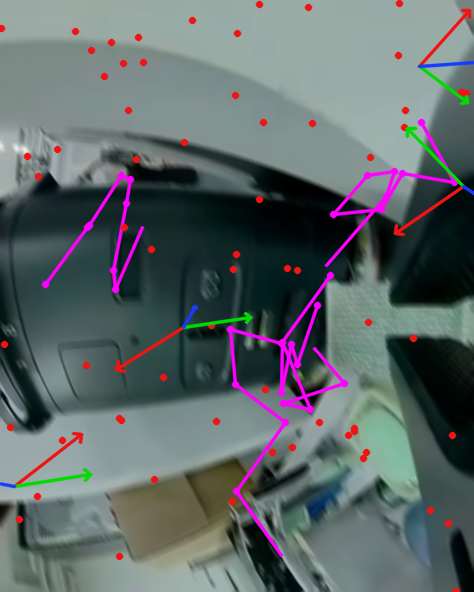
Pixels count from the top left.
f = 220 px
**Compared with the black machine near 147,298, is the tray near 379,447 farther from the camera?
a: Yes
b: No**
b: No

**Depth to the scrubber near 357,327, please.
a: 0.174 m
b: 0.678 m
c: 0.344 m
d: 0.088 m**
a: 0.174 m

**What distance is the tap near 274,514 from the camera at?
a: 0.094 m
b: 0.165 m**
b: 0.165 m

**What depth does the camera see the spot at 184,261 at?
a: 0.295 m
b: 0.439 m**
b: 0.439 m

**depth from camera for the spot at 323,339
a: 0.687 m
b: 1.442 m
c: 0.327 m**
a: 0.687 m

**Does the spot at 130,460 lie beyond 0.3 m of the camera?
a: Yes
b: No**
a: Yes

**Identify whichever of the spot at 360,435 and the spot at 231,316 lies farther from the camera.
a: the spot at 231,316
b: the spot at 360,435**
a: the spot at 231,316

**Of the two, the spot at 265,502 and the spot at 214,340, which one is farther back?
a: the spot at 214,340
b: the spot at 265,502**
a: the spot at 214,340

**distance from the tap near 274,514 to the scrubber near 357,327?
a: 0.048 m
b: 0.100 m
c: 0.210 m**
c: 0.210 m

